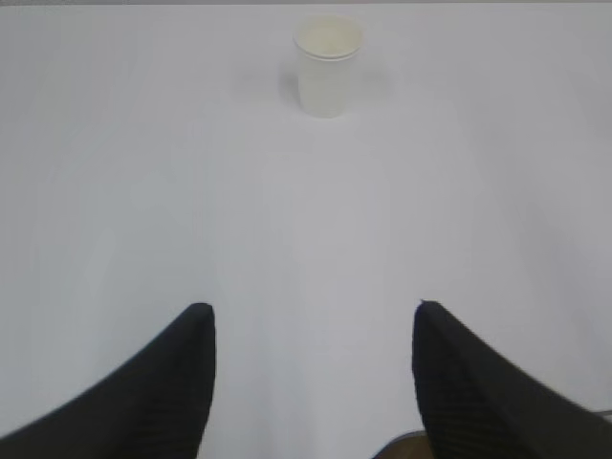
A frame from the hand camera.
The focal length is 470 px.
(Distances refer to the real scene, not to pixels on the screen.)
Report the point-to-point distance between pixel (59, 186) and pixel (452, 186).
38.4cm
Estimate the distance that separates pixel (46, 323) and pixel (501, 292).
37.3cm
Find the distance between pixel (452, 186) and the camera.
47.5cm
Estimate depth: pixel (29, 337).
36.5cm
